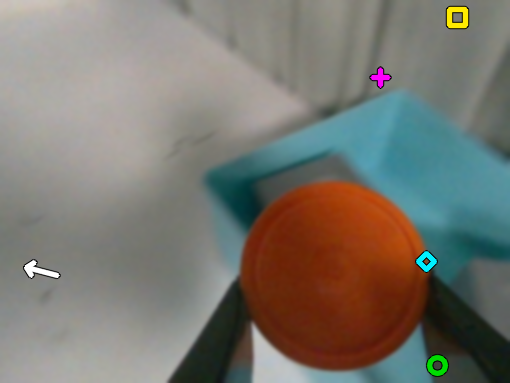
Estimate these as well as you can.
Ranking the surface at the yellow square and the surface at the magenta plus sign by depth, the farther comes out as the surface at the magenta plus sign.
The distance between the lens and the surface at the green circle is 0.083 meters.
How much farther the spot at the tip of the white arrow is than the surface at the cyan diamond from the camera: 0.293 meters.
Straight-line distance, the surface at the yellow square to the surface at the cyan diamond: 0.301 meters.
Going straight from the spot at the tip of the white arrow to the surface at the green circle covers 0.388 meters.
